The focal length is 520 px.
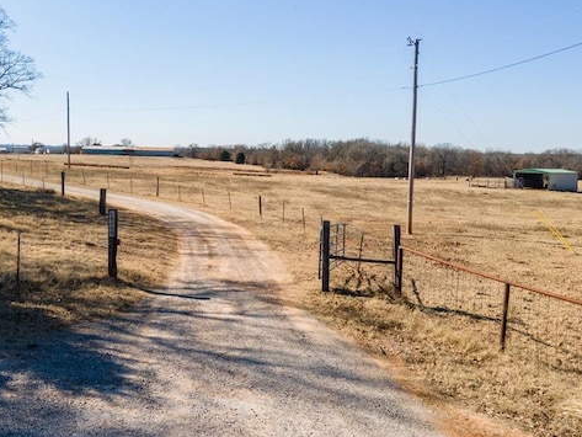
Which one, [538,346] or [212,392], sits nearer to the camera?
[212,392]

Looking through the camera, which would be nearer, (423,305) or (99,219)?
(423,305)

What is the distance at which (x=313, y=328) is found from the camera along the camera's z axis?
402 inches

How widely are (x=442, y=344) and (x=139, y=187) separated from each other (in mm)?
44851

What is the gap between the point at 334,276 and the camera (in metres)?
14.8

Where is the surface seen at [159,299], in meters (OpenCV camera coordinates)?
(-2.96, 1.82, 11.61)

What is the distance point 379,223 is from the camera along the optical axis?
1300 inches

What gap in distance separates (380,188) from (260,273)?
55.4 m

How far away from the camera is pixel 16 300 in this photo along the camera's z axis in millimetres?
10231

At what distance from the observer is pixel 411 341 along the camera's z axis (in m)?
9.77

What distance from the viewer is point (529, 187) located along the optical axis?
3203 inches

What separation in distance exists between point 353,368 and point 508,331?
4907 mm

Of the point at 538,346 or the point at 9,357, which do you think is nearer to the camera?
the point at 9,357

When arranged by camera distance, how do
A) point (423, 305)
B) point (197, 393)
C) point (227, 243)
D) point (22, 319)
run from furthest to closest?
point (227, 243), point (423, 305), point (22, 319), point (197, 393)

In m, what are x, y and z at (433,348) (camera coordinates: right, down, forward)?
(2.51, 2.31, 9.38)

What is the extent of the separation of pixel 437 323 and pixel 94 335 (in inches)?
265

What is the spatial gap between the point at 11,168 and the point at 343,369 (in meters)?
69.8

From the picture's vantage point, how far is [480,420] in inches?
262

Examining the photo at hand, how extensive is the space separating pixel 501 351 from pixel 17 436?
774 cm

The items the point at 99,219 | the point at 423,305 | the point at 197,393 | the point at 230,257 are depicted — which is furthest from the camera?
the point at 99,219

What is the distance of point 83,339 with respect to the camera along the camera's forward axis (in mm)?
8593

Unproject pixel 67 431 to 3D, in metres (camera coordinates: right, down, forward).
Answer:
(-2.41, 2.29, 5.54)

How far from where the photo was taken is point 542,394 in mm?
7605
